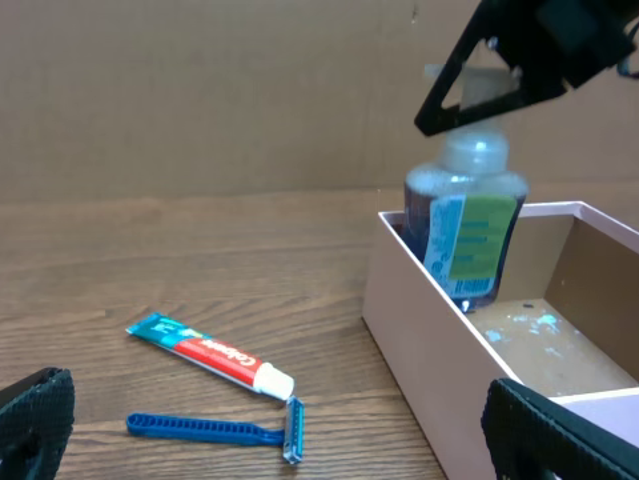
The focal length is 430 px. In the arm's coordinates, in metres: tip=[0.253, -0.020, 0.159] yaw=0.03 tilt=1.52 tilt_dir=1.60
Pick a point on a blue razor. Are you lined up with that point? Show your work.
Blue razor: at (147, 426)
Where the gripper would land if lowered straight down: below the image
Gap right in the image ≈ -0.077 m
Gap up in the image ≈ 0.114 m
Image right, in the arm's axes = (cos(yaw), sin(yaw)) = (cos(0.03), sin(0.03)) = (1.000, 0.030)
Image up, in the arm's axes = (-sin(yaw), cos(yaw)) = (-0.030, 1.000)
Move = gap right × image right + gap up × image up = -0.077 × (1.000, 0.030) + 0.114 × (-0.030, 1.000) = (-0.080, 0.112) m
New position = tip + move = (0.253, -0.020) + (-0.080, 0.112) = (0.173, 0.092) m
Distance to move = √((-0.080)² + 0.112²) = 0.138 m
Lined up (within 0.02 m)? 0.138 ≥ 0.02, so no
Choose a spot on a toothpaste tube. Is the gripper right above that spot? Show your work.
Toothpaste tube: at (161, 331)
Where the gripper would land if lowered straight down: below the image
Gap right in the image ≈ -0.088 m
Gap up in the image ≈ 0.201 m
Image right, in the arm's axes = (cos(yaw), sin(yaw)) = (cos(0.03), sin(0.03)) = (1.000, 0.030)
Image up, in the arm's axes = (-sin(yaw), cos(yaw)) = (-0.030, 1.000)
Move = gap right × image right + gap up × image up = -0.088 × (1.000, 0.030) + 0.201 × (-0.030, 1.000) = (-0.094, 0.198) m
New position = tip + move = (0.253, -0.020) + (-0.094, 0.198) = (0.159, 0.178) m
Distance to move = √((-0.094)² + 0.198²) = 0.219 m
Lined up (within 0.02 m)? 0.219 ≥ 0.02, so no
